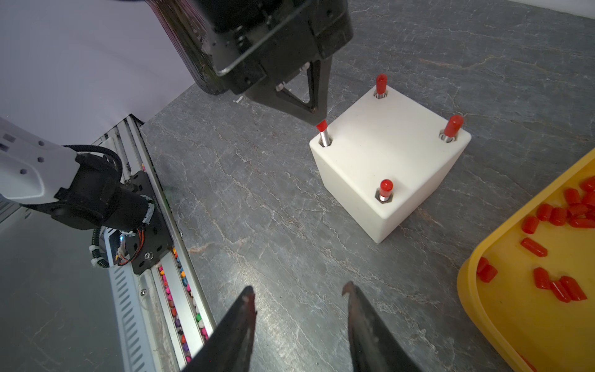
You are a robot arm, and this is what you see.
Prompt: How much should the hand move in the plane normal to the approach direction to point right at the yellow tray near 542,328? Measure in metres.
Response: Move 0.231 metres right and 0.119 metres down.

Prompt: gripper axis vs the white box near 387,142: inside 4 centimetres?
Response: no

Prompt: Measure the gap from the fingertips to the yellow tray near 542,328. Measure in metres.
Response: 0.266 metres in a straight line.

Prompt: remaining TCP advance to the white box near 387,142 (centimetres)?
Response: 13.5 centimetres ahead.

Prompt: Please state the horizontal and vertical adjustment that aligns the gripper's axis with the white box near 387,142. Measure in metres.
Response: Move the gripper 0.084 metres right and 0.028 metres up.

